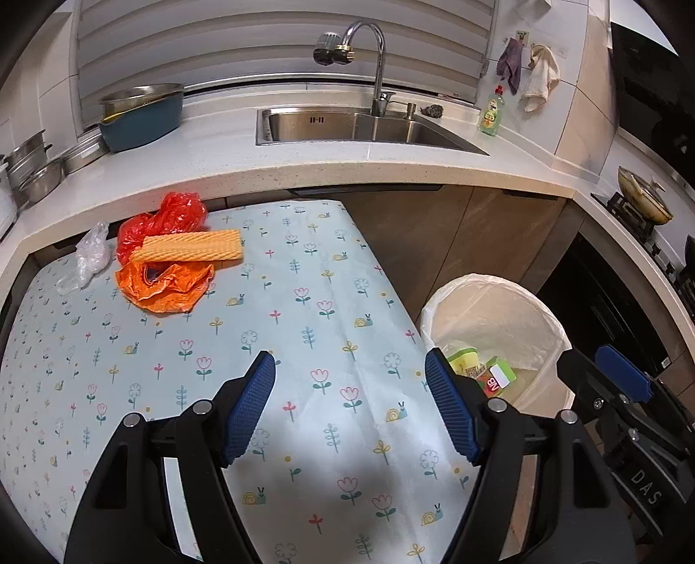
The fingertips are 100 millimetres off the work surface.
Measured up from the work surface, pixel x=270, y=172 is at 57 millimetres.
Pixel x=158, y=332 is 0 millimetres above the work surface.
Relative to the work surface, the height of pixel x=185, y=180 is 67 millimetres.
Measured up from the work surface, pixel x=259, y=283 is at 0 millimetres.
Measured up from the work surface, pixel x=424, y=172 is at 46 millimetres.
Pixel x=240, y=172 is 64 millimetres above the work surface.
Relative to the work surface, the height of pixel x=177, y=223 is 40 millimetres.
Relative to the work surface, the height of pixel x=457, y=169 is 56 millimetres.
